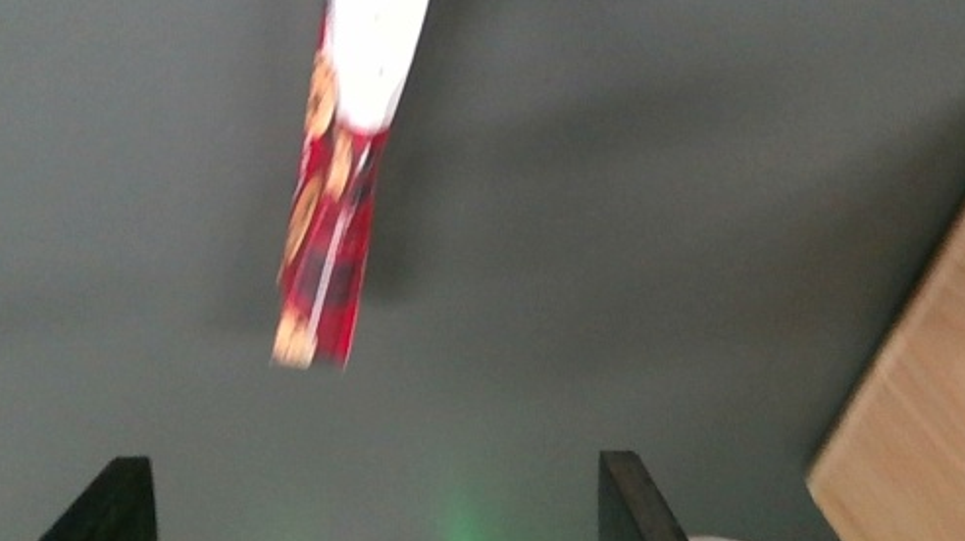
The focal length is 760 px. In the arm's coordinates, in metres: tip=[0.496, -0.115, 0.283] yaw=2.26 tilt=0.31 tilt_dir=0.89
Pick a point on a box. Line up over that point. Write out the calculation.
Box: at (352, 108)
Spot straight below the gripper: (367, 133)
Gap right in the picture ≈ -0.007 m
Gap up in the picture ≈ 0.011 m
Picture right, in the arm's axes = (cos(yaw), sin(yaw)) = (cos(2.26), sin(2.26)) = (-0.636, 0.772)
Picture up, in the arm's axes = (-sin(yaw), cos(yaw)) = (-0.772, -0.636)
Move = gap right · picture right + gap up · picture up = -0.007 · (-0.636, 0.772) + 0.011 · (-0.772, -0.636) = (-0.004, -0.012) m
Goal = tip + move = (0.496, -0.115) + (-0.004, -0.012) = (0.492, -0.127) m
Length of the move = √((-0.004)² + (-0.012)²) = 0.013 m
Lined up before the move (within 0.02 m)? 0.013 < 0.02, so yes
